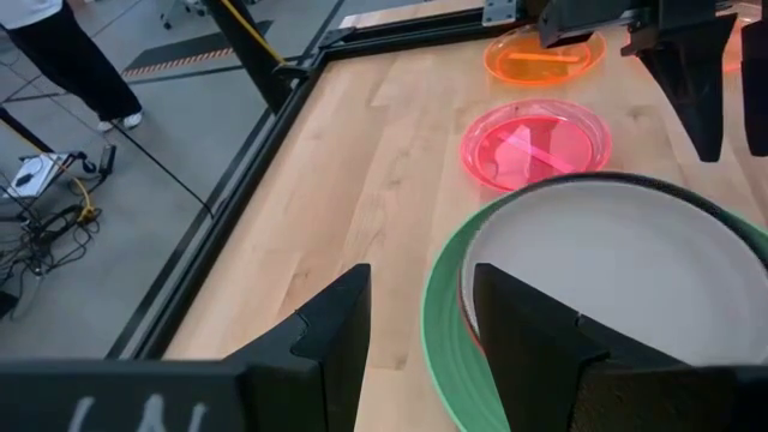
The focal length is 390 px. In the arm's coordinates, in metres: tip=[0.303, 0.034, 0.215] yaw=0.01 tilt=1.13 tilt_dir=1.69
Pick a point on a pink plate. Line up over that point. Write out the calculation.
Pink plate: at (537, 143)
Spot straight below the gripper: below the image
Error right in the image ≈ 0.119 m
Error up in the image ≈ 0.316 m
Image right, in the arm's axes = (cos(yaw), sin(yaw)) = (cos(0.01), sin(0.01)) = (1.000, 0.010)
Image up, in the arm's axes = (-sin(yaw), cos(yaw)) = (-0.010, 1.000)
Move = error right · image right + error up · image up = 0.119 · (1.000, 0.010) + 0.316 · (-0.010, 1.000) = (0.116, 0.317) m
New position = tip + move = (0.303, 0.034) + (0.116, 0.317) = (0.419, 0.351) m
Distance to move = √(0.116² + 0.317²) = 0.338 m
Lined up before the move (within 0.02 m)? 0.338 ≥ 0.02, so no
